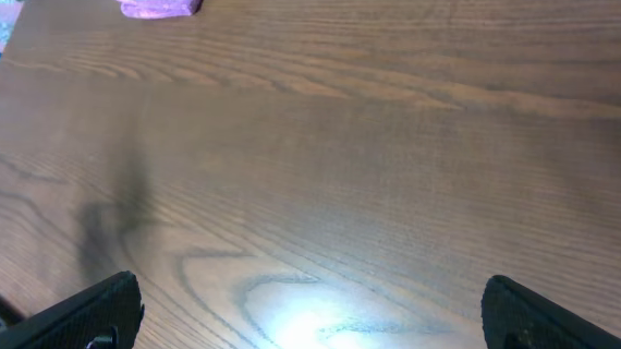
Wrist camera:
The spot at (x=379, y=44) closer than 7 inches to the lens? No
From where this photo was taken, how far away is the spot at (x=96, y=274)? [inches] Roughly 18.1 inches
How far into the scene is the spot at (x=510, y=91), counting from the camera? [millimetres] Roughly 293 millimetres
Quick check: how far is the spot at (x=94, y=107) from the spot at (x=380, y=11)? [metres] Roughly 0.460 metres
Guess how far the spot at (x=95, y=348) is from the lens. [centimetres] Roughly 8.2 centimetres
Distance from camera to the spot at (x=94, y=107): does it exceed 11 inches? Yes
